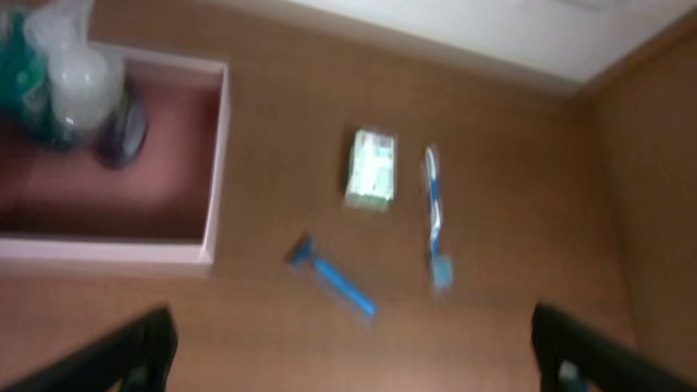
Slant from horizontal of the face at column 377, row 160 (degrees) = 1
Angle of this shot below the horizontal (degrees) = 64
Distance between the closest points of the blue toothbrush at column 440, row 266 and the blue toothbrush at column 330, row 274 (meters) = 0.085
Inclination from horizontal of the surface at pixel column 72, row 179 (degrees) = 0
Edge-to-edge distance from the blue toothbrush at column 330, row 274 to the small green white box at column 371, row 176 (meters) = 0.067
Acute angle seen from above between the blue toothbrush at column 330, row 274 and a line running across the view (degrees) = 44
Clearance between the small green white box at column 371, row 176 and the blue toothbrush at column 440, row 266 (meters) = 0.056
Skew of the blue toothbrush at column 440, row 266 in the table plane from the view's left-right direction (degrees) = 88
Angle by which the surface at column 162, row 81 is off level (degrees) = 88
